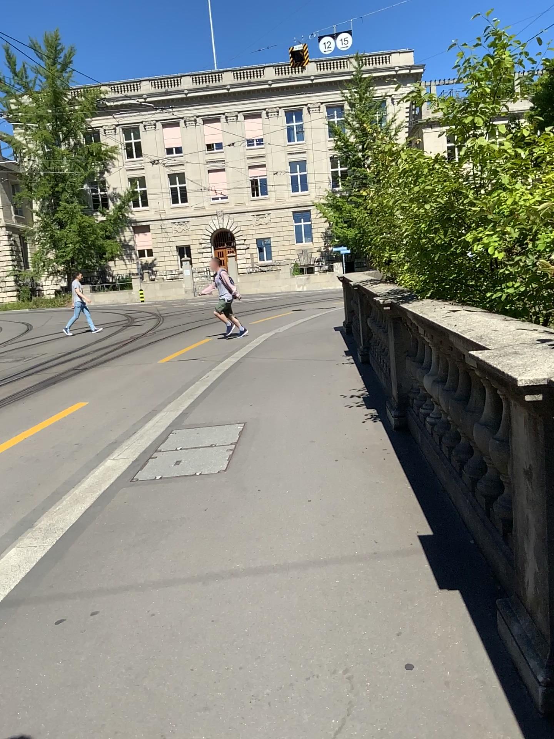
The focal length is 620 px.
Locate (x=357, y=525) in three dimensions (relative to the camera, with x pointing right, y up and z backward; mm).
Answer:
(425, -842, -3291)

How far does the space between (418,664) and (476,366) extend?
1066 millimetres

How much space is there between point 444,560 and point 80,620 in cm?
163

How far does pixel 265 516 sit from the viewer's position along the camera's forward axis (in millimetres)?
3547

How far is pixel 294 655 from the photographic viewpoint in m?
2.27

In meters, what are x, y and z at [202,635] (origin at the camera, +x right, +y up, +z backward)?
(-0.30, -1.07, -2.46)

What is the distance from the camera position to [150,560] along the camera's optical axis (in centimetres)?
317

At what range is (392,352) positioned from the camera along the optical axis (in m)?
4.98

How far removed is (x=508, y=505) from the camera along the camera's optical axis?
8.61ft

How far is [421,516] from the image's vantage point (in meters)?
3.33

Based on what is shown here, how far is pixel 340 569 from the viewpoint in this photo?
2850 millimetres

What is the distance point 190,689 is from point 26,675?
0.69 meters

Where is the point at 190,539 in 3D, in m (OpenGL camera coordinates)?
(-0.48, -0.94, -3.36)

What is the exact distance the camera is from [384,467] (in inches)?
166

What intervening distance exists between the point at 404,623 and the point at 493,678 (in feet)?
1.33

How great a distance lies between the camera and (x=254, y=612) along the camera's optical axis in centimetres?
258

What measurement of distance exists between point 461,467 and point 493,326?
3.17 feet
